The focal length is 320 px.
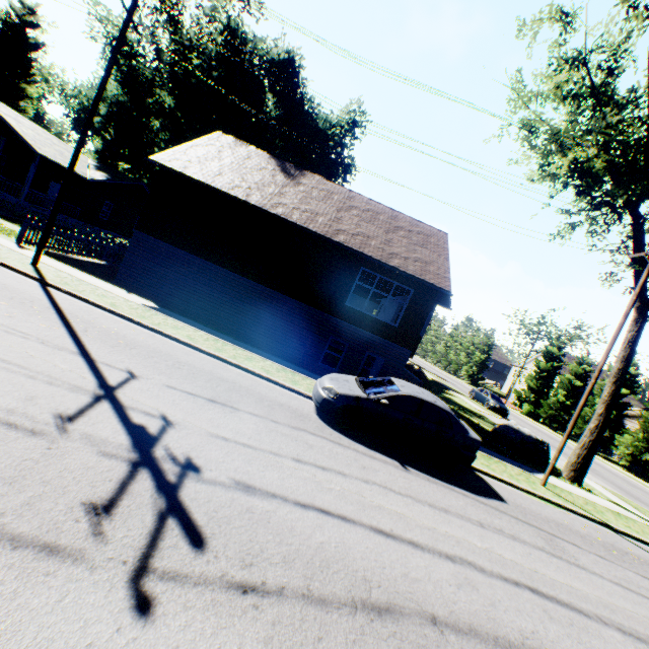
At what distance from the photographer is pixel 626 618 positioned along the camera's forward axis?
5.57 metres

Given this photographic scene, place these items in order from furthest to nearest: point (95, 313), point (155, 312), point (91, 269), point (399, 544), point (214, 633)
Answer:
1. point (91, 269)
2. point (155, 312)
3. point (95, 313)
4. point (399, 544)
5. point (214, 633)

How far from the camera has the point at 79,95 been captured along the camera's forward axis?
194ft

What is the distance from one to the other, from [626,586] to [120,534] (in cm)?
964

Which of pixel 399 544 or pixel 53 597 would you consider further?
pixel 399 544

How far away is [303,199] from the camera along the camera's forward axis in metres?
18.0

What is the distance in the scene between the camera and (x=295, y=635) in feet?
9.61

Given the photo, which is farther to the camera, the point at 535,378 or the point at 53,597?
the point at 535,378

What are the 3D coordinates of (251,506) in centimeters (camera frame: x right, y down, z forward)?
(-96, 241, 430)

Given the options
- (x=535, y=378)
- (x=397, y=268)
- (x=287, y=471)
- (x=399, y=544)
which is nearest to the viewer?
(x=399, y=544)

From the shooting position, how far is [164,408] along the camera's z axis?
5.78 m

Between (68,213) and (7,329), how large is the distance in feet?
89.1

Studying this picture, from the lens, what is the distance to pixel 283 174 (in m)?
19.4

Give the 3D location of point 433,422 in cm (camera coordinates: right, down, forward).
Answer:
(300, 269, 893)

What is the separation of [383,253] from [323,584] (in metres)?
15.0

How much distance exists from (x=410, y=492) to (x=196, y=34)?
145 feet

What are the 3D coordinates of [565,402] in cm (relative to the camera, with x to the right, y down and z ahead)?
(2934, 945, 3953)

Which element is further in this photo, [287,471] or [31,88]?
[31,88]

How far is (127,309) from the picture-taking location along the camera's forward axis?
10625mm

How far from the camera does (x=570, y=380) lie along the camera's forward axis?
39594 millimetres

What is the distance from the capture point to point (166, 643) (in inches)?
97.1

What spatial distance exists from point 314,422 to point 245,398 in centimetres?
186

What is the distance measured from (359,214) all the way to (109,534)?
18439mm
